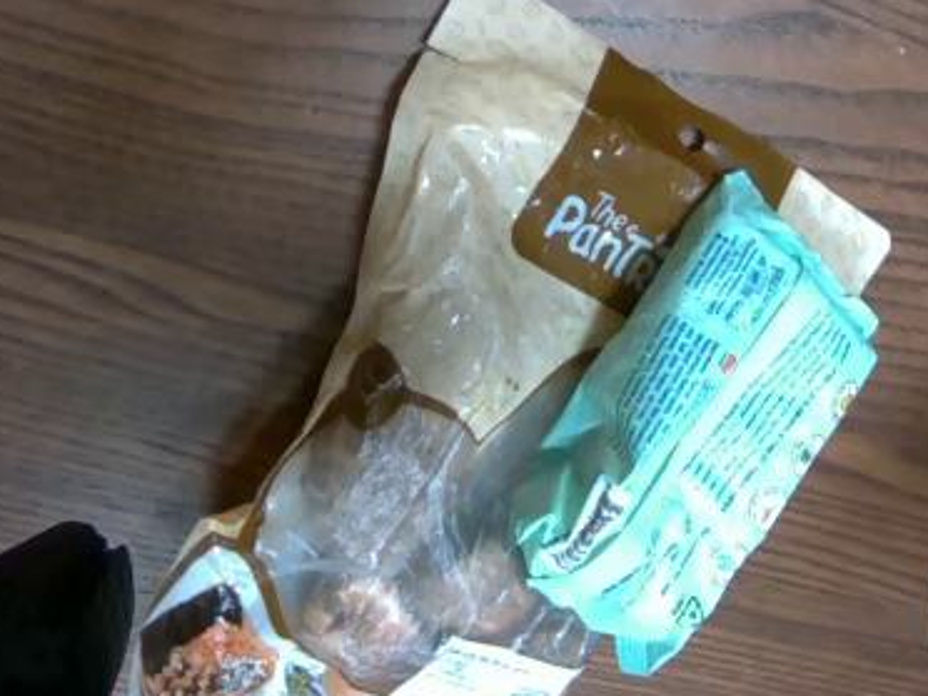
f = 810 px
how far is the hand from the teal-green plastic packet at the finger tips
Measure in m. 0.13m.
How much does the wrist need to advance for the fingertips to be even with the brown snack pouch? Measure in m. 0.14m.
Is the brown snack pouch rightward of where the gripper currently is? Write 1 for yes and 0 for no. 1
